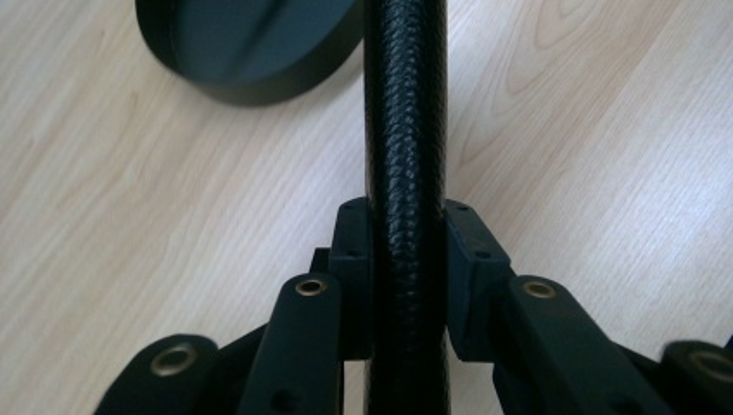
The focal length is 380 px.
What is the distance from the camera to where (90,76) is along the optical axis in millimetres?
276

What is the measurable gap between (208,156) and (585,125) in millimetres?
220

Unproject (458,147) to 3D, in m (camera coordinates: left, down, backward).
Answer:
(-0.050, -0.033, -0.205)

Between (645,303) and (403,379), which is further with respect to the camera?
(645,303)

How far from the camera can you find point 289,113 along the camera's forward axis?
23.3 cm

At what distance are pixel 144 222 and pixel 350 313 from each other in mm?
219

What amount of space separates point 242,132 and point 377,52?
16.8 cm

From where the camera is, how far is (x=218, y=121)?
244 millimetres

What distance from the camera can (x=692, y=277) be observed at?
17.0 cm

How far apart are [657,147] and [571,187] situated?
0.145ft

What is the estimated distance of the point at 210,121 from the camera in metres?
0.245

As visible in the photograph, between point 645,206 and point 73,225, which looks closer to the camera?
point 645,206

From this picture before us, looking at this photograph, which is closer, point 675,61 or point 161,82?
point 675,61

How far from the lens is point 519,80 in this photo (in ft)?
0.666

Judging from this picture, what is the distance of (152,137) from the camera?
0.254m

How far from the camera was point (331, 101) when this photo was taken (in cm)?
22.8

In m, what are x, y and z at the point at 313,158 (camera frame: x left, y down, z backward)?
(0.032, -0.030, -0.224)
